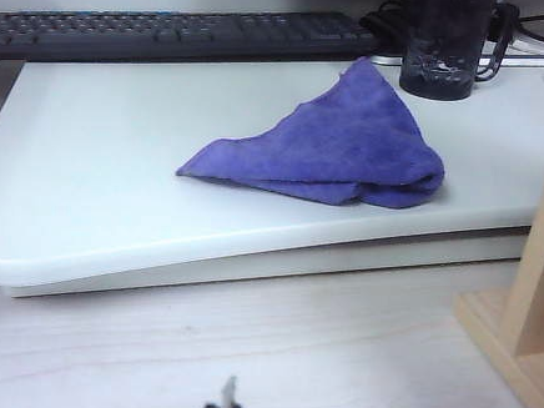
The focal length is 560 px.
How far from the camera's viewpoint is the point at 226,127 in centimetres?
45.6

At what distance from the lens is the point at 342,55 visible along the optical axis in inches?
24.67

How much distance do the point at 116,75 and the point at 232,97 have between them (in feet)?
0.393

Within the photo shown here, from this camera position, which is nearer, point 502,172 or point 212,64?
point 502,172

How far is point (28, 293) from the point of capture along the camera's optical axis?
1.113 ft

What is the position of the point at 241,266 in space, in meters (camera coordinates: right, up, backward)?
(-0.019, -0.039, -0.358)

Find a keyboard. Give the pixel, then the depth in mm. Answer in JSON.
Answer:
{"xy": [159, 31], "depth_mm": 611}

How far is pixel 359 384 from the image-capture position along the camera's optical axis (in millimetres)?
306

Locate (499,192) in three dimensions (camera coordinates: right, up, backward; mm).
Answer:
(156, 8, -387)

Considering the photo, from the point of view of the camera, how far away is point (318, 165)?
0.351 meters

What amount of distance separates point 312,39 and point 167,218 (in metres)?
0.350

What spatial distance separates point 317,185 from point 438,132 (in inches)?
6.49

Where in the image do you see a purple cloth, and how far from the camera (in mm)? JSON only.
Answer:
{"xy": [326, 146], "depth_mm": 363}

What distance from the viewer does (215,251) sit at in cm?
32.9

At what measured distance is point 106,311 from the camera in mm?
341

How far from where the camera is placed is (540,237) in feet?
0.939

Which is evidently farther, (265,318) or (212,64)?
(212,64)

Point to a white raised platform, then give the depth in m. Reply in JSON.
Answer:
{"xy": [95, 196], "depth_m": 0.357}

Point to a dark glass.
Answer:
[446, 39]

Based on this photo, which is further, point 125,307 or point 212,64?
point 212,64

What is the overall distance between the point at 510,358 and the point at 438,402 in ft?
0.157
